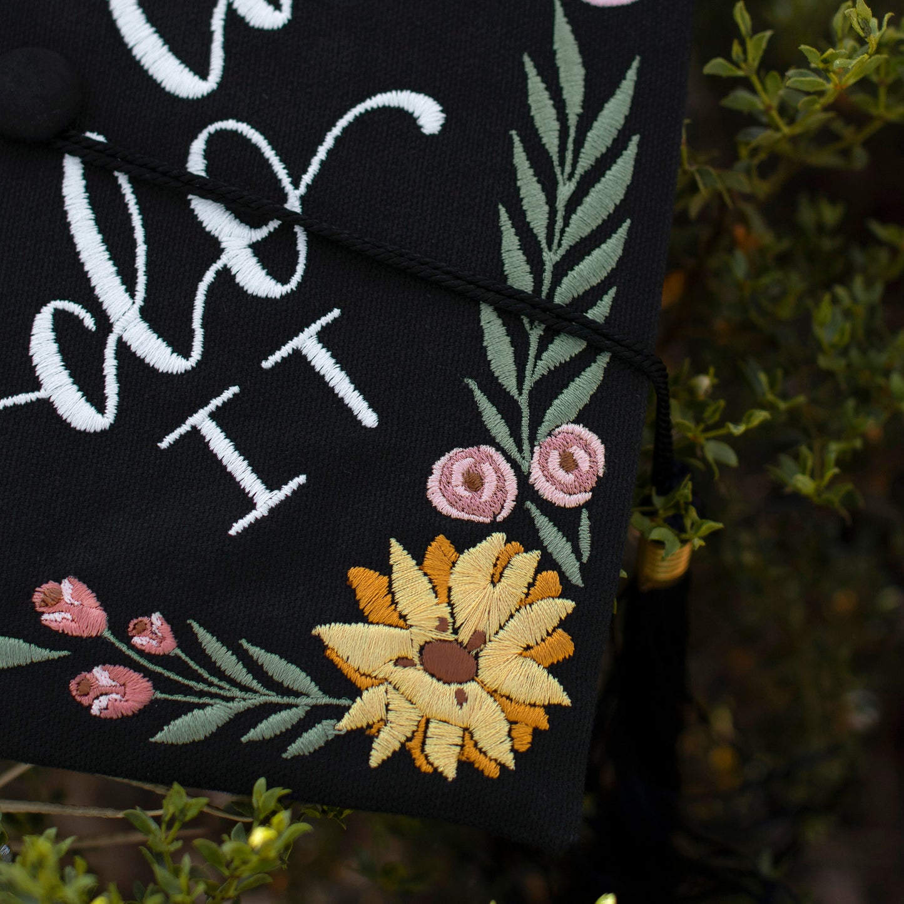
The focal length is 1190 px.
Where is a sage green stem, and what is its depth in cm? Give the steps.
Position in the image: (260, 700)
Opposite edges: (156, 698), (351, 702)
Size in the image = √((351 − 156)² + (702 − 698)²) = 195 px
Real size ≈ 3.7 cm
Distance from the camera = focal length × real size ÷ size in the image = 1190 × 3.7 ÷ 195 = 22.6 cm
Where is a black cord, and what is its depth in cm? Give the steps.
Position in the image: (408, 265)
Opposite edges: (69, 129), (665, 391)
Size in the image = √((665 − 69)² + (391 − 129)²) = 651 px
Real size ≈ 12.2 cm
Distance from the camera = focal length × real size ÷ size in the image = 1190 × 12.2 ÷ 651 = 22.3 cm
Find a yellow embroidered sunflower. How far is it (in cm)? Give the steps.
Position in the image: (453, 654)
Opposite edges: (370, 757), (554, 571)
Size in the image = √((554 − 370)² + (757 − 571)²) = 262 px
Real size ≈ 5.0 cm
Distance from the camera = focal length × real size ÷ size in the image = 1190 × 5.0 ÷ 262 = 22.7 cm
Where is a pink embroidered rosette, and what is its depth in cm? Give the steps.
Position in the image: (473, 485)
Opposite edges: (428, 480), (517, 490)
Size in the image = √((517 − 428)² + (490 − 480)²) = 90 px
Real size ≈ 1.7 cm
Distance from the camera = focal length × real size ÷ size in the image = 1190 × 1.7 ÷ 90 = 22.5 cm
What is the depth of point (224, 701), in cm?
22.5
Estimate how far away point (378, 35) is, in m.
0.227
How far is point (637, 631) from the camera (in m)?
0.267
